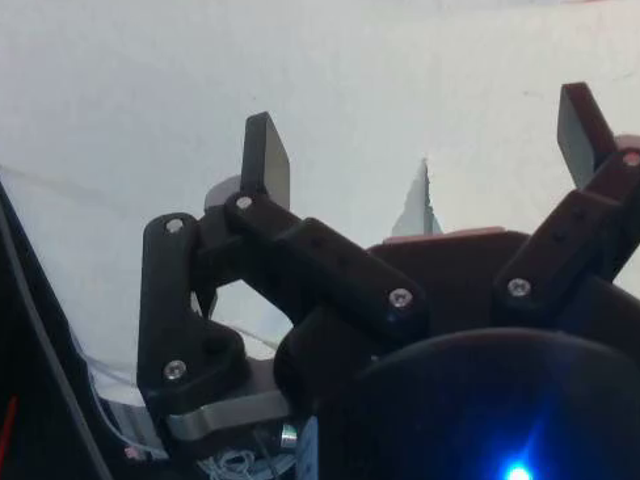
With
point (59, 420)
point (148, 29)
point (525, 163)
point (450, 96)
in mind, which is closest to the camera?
point (148, 29)

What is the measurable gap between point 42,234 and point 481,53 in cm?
43.4

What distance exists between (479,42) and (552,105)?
9.0 centimetres

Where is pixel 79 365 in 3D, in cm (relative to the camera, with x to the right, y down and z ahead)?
(-29.3, 15.3, 97.9)

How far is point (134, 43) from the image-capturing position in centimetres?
60.5

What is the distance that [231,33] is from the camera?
59.8cm

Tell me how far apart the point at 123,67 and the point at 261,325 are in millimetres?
339

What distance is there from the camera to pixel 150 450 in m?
1.065

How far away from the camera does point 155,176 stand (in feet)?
2.306

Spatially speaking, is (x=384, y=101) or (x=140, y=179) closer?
(x=384, y=101)

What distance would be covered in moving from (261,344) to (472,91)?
375 mm

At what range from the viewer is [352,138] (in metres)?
0.673

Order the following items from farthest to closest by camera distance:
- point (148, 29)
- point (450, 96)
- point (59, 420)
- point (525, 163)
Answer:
point (59, 420)
point (525, 163)
point (450, 96)
point (148, 29)

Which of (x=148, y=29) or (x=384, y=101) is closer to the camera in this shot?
(x=148, y=29)

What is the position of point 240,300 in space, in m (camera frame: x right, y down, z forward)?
(-0.082, 0.063, 0.828)

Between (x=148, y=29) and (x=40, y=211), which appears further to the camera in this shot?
(x=40, y=211)

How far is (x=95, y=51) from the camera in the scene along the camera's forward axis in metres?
0.609

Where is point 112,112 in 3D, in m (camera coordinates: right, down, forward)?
(-0.169, -0.104, 0.651)

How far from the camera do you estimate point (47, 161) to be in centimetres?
69.0

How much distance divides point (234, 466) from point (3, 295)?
407mm

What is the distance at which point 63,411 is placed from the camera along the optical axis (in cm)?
115.4

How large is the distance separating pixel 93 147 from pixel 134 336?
0.882 feet

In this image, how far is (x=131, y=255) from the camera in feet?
2.554
